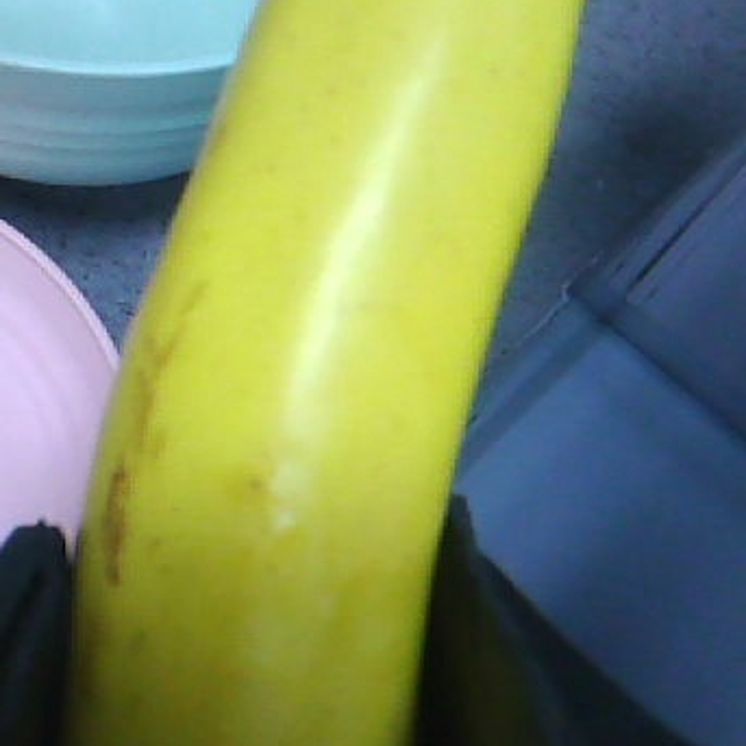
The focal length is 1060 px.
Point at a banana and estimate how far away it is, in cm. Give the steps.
Location: (307, 346)
Opposite edges: (119, 380), (458, 450)
Apparent size = sqrt((458 - 119)^2 + (450 - 380)^2) = 346 px
True size ≈ 3.7 cm
Distance from the camera = focal length * true size / apparent size = 1060 * 3.7 / 346 = 11.3 cm
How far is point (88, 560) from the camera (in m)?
0.111
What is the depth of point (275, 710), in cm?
10.0
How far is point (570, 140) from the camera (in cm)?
38.7
